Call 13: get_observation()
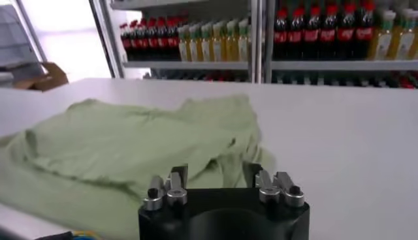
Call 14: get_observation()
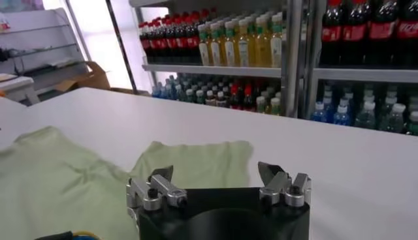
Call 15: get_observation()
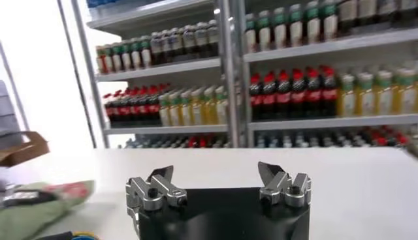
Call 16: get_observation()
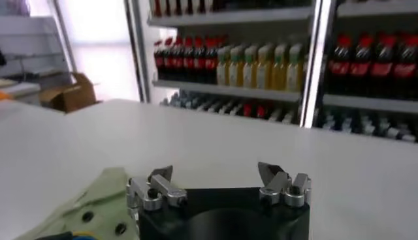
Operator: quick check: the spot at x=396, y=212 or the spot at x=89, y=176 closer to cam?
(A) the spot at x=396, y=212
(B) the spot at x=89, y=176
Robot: (A) the spot at x=396, y=212
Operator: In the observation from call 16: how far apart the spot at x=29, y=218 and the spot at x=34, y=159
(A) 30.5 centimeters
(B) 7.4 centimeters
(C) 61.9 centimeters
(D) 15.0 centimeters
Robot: (D) 15.0 centimeters
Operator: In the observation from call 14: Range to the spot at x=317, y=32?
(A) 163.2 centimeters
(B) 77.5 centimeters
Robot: (B) 77.5 centimeters
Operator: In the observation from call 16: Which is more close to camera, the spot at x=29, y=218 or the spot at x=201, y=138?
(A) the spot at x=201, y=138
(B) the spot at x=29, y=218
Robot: (B) the spot at x=29, y=218
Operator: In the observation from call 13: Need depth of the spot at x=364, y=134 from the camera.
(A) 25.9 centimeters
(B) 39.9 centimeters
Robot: (B) 39.9 centimeters
